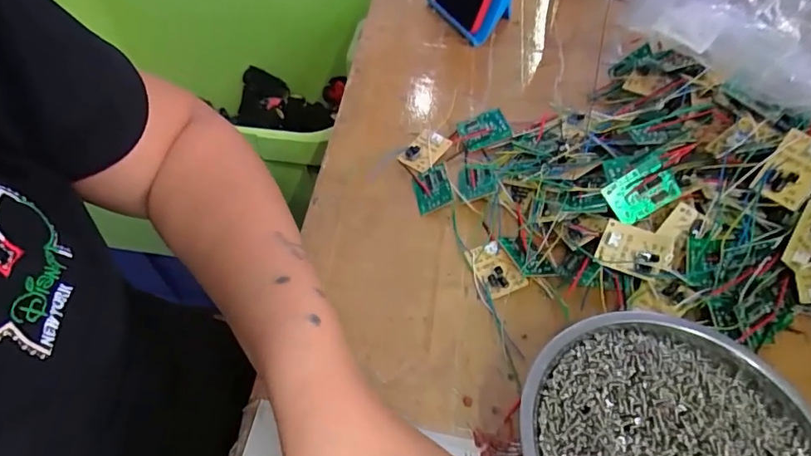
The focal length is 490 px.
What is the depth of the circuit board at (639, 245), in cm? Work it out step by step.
Edges: (600, 240), (672, 263)
Real size: about 4.9 cm
Size in pixels = sqrt((672 - 600)^2 + (263 - 240)^2) = 76 px
Distance from the camera = focal length * real size / size in pixels = 490 * 4.9 / 76 = 31.6 cm
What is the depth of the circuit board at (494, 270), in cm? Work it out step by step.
Edges: (476, 247), (512, 292)
Real size: about 4.0 cm
Size in pixels = sqrt((512 - 476)^2 + (292 - 247)^2) = 58 px
Distance from the camera = focal length * real size / size in pixels = 490 * 4.0 / 58 = 33.8 cm
